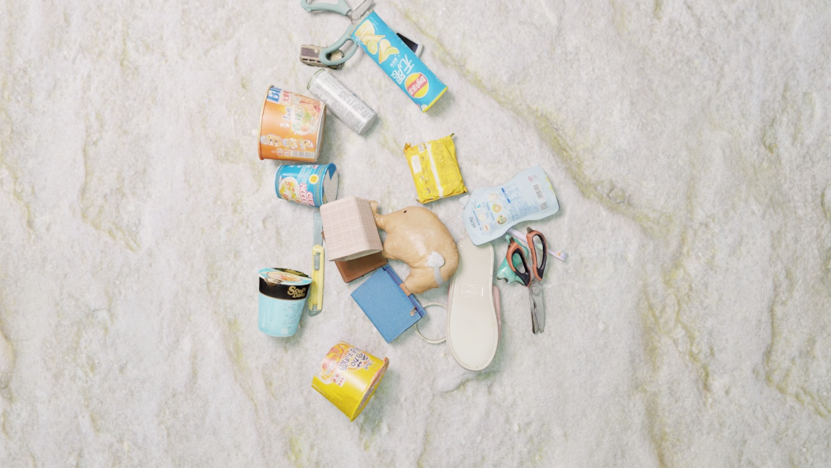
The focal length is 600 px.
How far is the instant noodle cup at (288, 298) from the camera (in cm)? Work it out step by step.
Opposite edges: (284, 268), (284, 337)
Physical size ≈ 14.0 cm
Size in the image = 337 - 268 = 69 px
Distance = focal length · physical size / size in the image = 600 · 14.0 / 69 = 121.7 cm
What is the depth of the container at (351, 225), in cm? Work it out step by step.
Opposite edges: (341, 198), (357, 258)
Physical size ≈ 12.1 cm
Size in the image = √((357 - 341)² + (258 - 198)²) = 62 px
Distance = focal length · physical size / size in the image = 600 · 12.1 / 62 = 117.1 cm
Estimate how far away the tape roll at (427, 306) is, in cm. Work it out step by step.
Opposite edges: (431, 301), (431, 344)
Physical size ≈ 8.8 cm
Size in the image = 344 - 301 = 43 px
Distance = focal length · physical size / size in the image = 600 · 8.8 / 43 = 122.8 cm
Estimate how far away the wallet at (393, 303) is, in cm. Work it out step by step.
Opposite edges: (367, 278), (407, 329)
Physical size ≈ 13.3 cm
Size in the image = √((407 - 367)² + (329 - 278)²) = 65 px
Distance = focal length · physical size / size in the image = 600 · 13.3 / 65 = 122.8 cm
